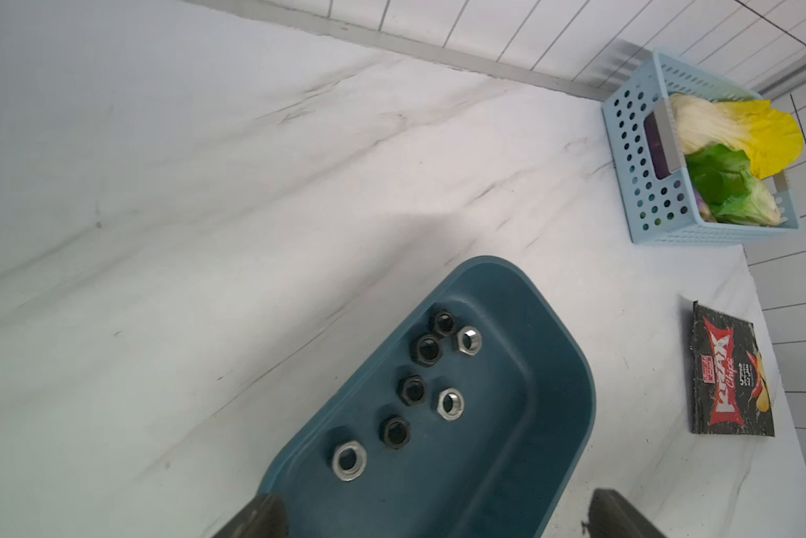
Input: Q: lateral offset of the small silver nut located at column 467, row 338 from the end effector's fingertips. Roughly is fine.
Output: Measured sideways from the fingers, the position of the small silver nut located at column 467, row 338 is 4 cm to the right.
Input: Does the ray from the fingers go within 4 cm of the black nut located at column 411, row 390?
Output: nope
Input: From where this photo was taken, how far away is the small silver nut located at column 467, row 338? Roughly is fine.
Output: The small silver nut located at column 467, row 338 lies at roughly 31 cm from the camera.
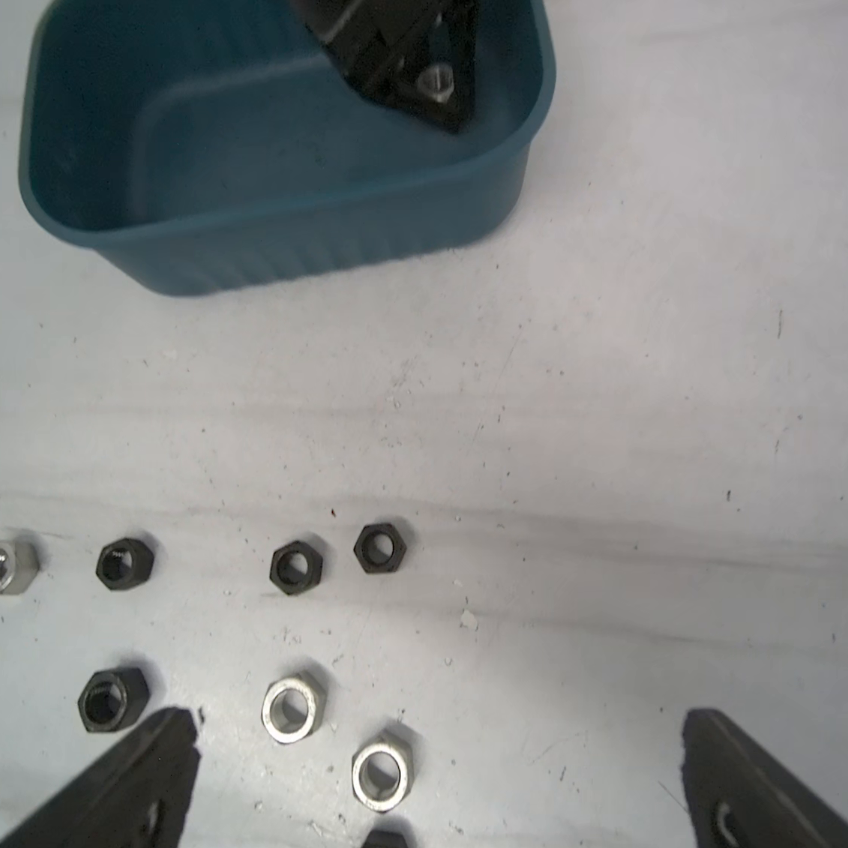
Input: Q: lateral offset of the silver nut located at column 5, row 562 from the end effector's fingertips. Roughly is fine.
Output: Measured sideways from the fingers, the position of the silver nut located at column 5, row 562 is 22 cm to the left.
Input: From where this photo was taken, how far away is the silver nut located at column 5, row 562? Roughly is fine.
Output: The silver nut located at column 5, row 562 lies at roughly 25 cm from the camera.
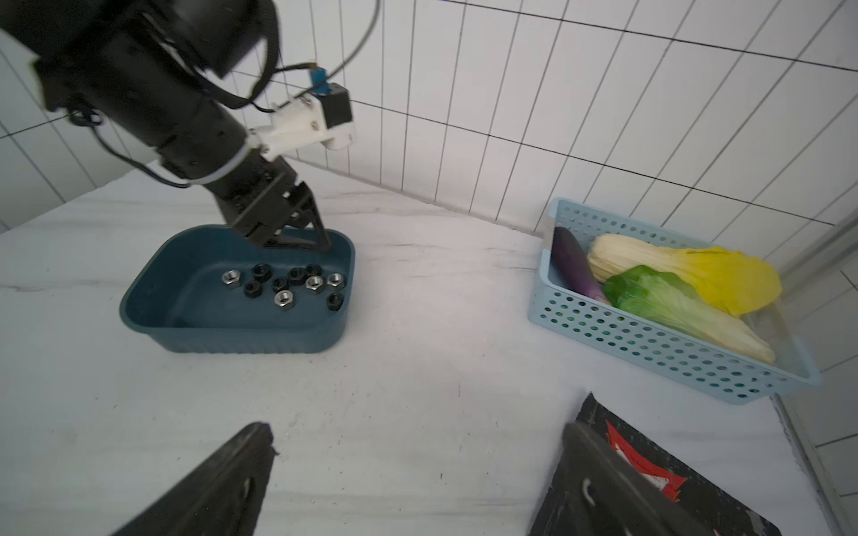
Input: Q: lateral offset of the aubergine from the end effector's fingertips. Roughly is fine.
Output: Measured sideways from the fingers, the position of the aubergine is 23 cm to the right.
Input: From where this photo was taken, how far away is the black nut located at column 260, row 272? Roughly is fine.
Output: The black nut located at column 260, row 272 lies at roughly 45 cm from the camera.
